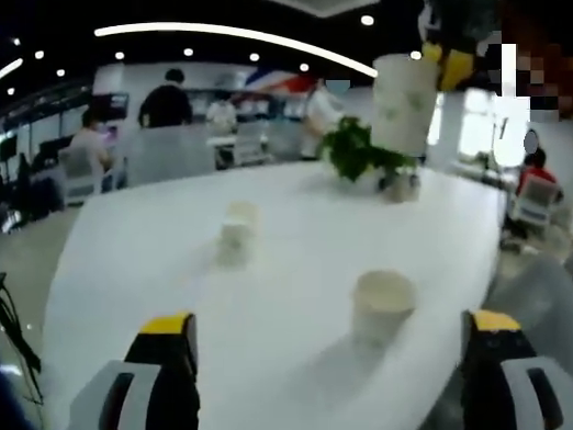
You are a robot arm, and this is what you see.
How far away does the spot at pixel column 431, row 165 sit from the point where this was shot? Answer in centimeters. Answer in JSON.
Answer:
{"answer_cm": 469.0}
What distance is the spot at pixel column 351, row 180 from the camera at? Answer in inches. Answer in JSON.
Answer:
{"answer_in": 34.1}
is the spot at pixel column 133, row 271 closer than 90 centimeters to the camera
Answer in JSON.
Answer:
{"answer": true}
